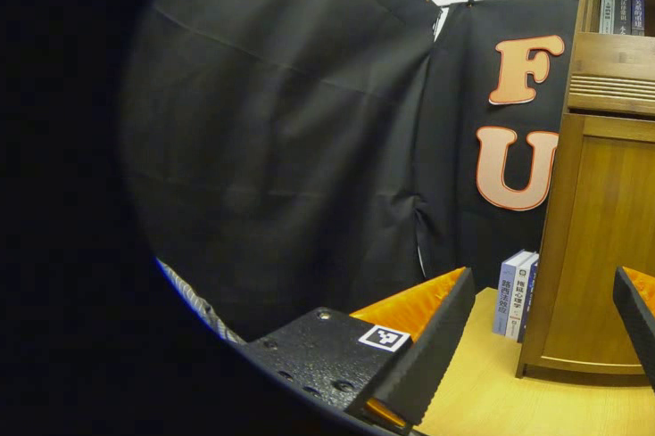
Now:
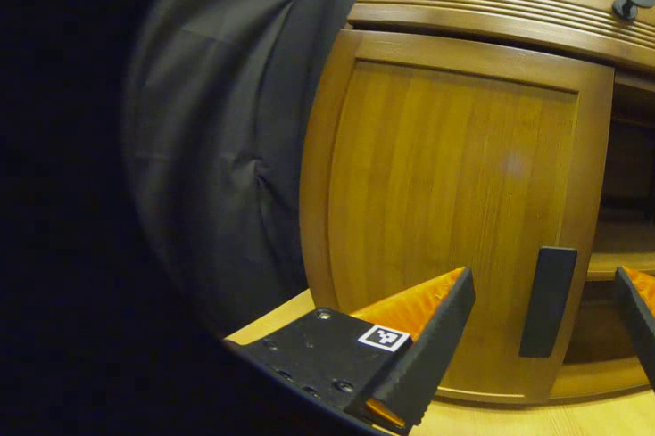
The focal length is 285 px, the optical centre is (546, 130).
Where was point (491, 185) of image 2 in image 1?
out of view
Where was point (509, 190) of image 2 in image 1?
out of view
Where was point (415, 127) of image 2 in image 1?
[632, 178]
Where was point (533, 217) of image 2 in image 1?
out of view
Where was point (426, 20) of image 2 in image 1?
[626, 108]
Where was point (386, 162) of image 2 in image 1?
[614, 200]
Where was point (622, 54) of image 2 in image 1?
out of view
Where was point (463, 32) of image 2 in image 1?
[652, 116]
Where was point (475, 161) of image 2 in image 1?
out of view
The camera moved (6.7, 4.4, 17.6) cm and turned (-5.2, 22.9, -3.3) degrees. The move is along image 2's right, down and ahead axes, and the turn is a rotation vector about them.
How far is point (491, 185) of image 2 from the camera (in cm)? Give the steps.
Match in image 1: out of view, so can't triangulate
Estimated depth: about 23.0 cm
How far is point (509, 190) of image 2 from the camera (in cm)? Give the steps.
Match in image 1: out of view, so can't triangulate
Estimated depth: about 23.4 cm
